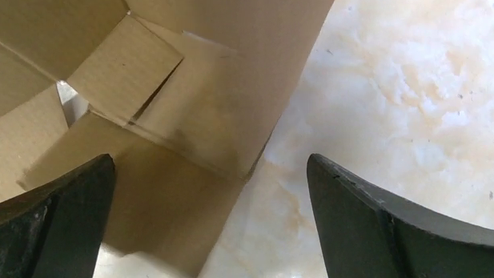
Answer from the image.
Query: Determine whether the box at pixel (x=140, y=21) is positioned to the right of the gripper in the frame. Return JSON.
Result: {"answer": false}
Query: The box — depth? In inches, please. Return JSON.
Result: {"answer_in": 6.7}
